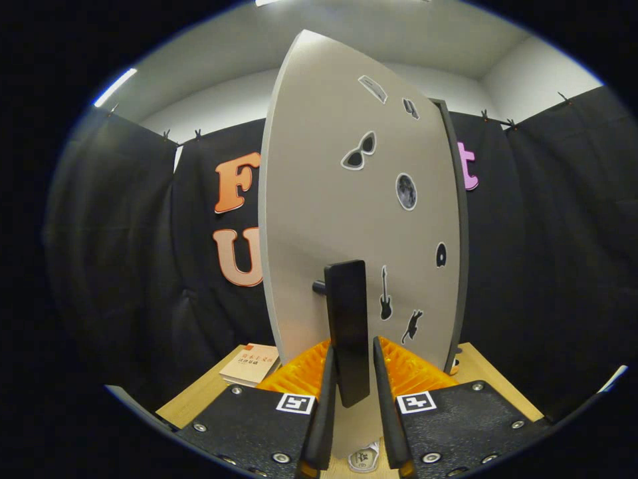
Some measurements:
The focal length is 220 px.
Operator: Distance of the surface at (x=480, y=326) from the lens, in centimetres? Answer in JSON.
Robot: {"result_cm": 77}
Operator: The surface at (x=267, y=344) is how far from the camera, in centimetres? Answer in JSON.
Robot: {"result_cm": 88}
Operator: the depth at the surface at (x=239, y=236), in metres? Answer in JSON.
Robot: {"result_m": 0.91}
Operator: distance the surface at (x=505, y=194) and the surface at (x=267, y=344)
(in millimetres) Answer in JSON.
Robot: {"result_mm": 1404}
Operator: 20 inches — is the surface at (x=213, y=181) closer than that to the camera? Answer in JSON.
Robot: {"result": false}
